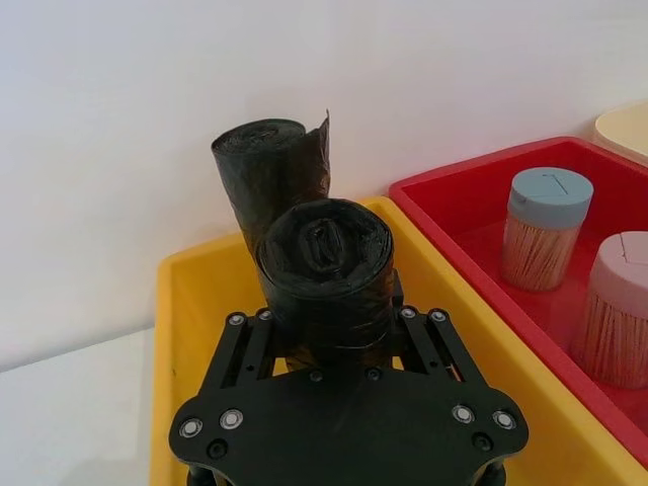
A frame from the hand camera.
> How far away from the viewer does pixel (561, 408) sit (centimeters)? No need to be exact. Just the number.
16
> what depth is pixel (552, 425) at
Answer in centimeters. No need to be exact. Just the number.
17
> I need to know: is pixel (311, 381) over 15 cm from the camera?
nope
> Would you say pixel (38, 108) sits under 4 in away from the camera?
nope
